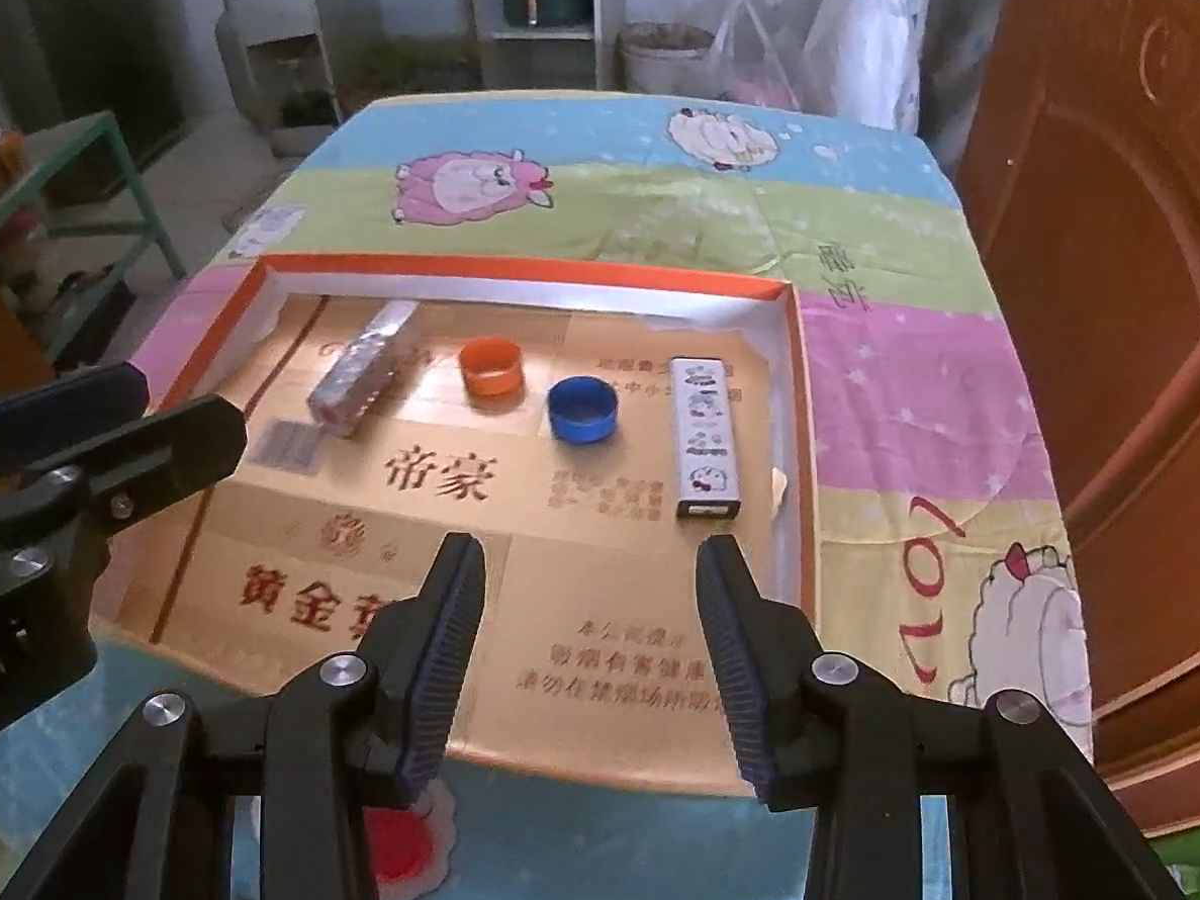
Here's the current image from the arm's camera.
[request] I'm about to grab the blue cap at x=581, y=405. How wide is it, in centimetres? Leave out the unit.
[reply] 3
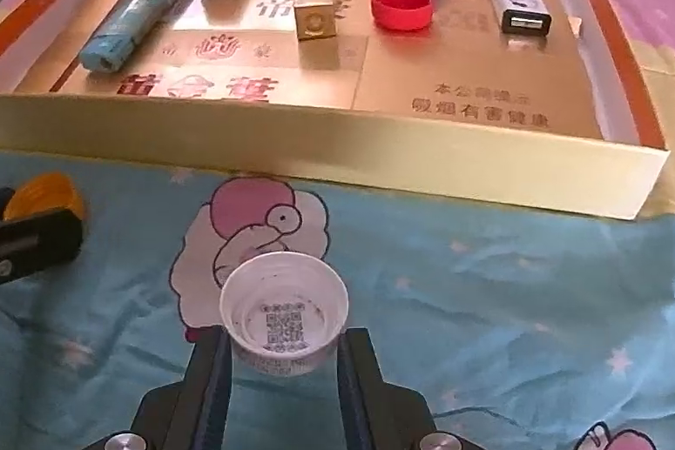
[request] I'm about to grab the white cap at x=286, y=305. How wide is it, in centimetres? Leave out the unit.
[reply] 3
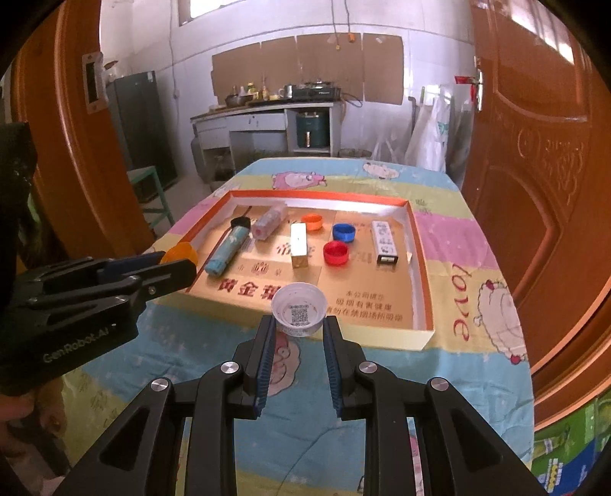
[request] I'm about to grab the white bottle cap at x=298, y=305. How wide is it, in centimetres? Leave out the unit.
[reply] 3
